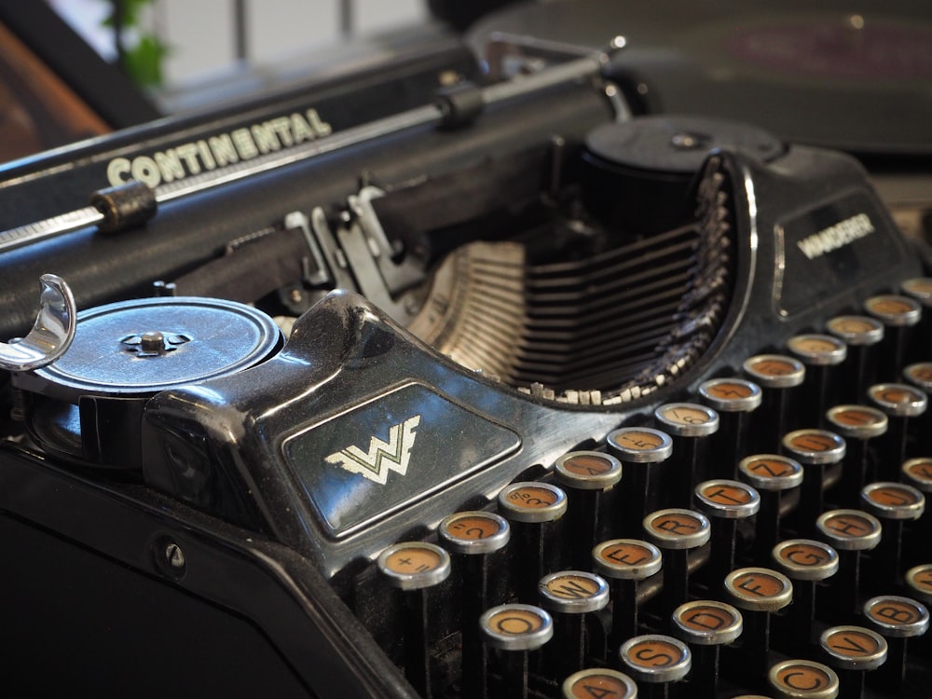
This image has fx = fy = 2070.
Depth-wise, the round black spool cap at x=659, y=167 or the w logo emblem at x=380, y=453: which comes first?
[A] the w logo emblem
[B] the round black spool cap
A
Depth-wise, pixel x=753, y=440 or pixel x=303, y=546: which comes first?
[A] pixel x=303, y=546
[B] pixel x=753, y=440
A
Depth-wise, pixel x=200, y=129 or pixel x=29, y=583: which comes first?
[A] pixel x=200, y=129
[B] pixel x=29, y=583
B
